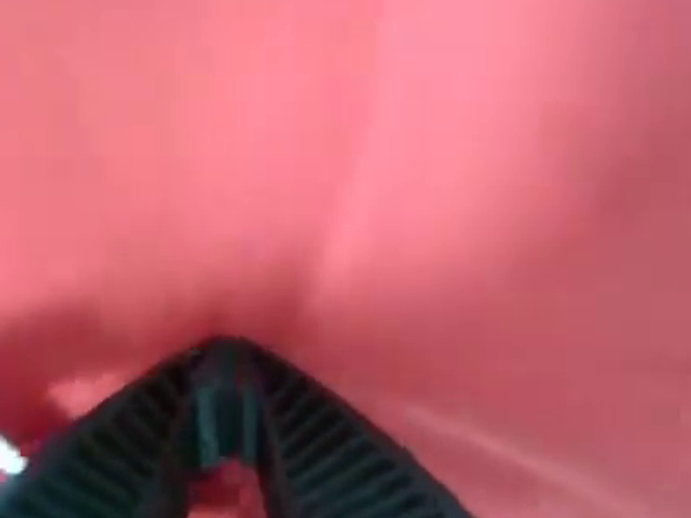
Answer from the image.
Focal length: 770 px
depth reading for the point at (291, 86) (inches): 5
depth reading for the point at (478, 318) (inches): 5
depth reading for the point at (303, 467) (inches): 4
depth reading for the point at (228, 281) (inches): 5
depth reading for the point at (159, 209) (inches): 5
